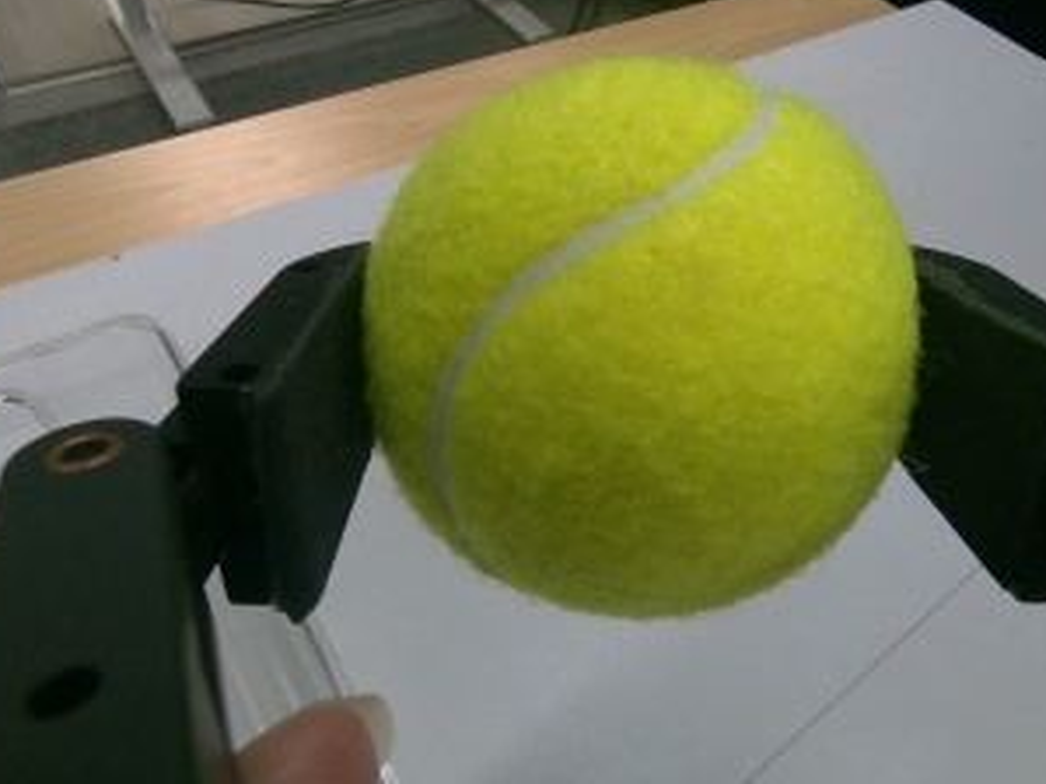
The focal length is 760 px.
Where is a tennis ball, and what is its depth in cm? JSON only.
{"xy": [638, 285], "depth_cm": 7.6}
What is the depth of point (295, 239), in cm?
33.6
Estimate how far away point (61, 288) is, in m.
0.303
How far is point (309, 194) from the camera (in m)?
0.391
